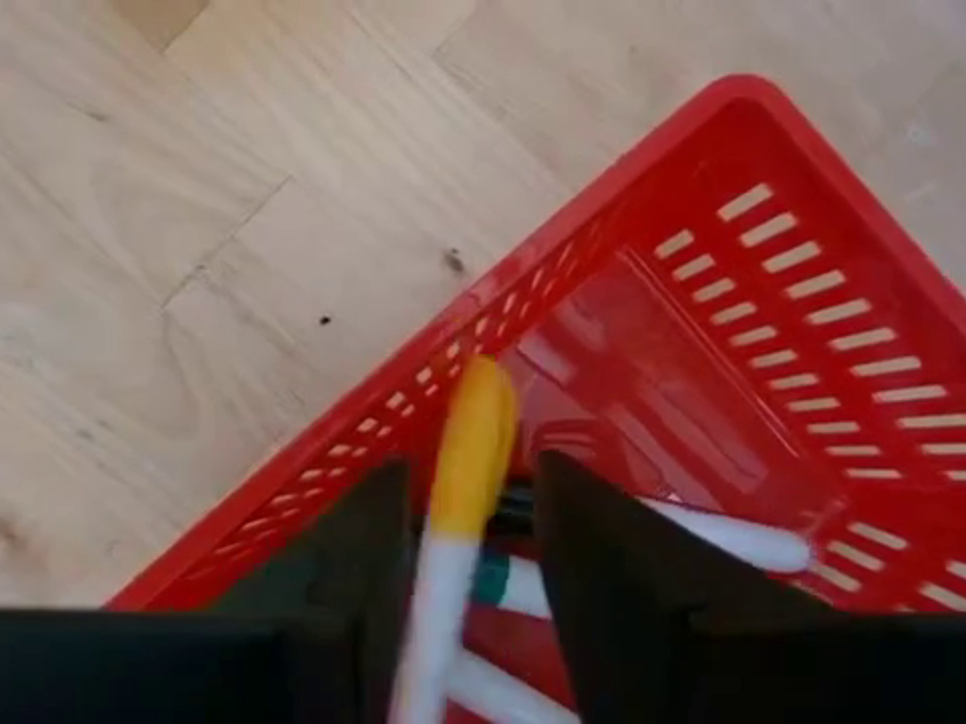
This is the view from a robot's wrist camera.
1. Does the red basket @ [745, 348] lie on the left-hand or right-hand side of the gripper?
right
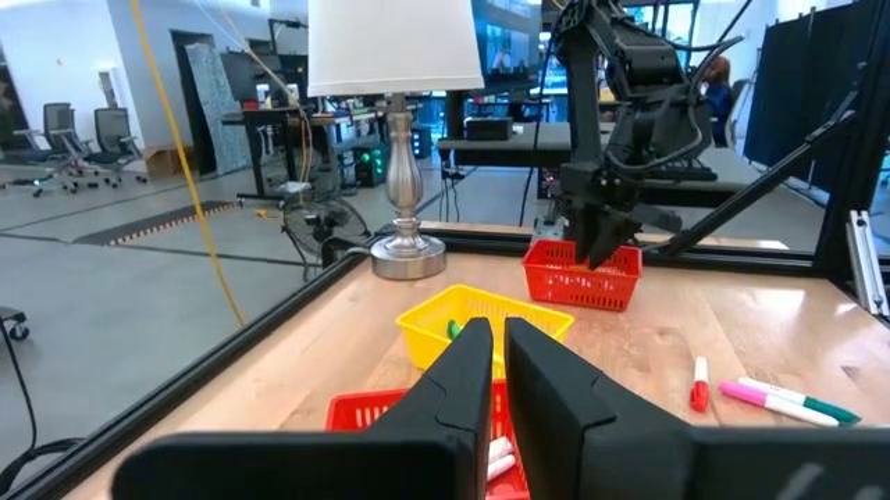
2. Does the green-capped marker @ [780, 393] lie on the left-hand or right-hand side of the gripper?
right
